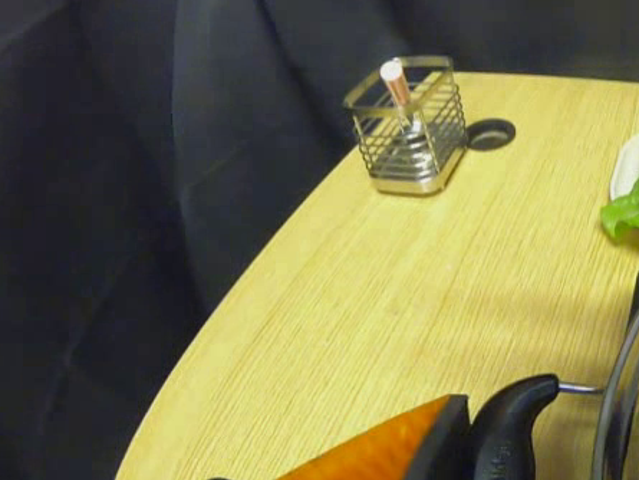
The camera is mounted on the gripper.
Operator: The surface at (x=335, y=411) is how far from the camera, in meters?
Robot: Roughly 0.308 m.
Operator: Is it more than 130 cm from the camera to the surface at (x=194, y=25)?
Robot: no
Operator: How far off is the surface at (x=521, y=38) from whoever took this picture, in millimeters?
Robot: The surface at (x=521, y=38) sits about 503 mm away.
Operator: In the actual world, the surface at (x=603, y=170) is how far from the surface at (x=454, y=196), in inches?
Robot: My estimate is 5.7 in.
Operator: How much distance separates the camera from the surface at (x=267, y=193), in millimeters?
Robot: It's about 849 mm away.
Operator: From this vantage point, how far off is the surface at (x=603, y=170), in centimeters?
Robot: Maybe 35.1 cm.
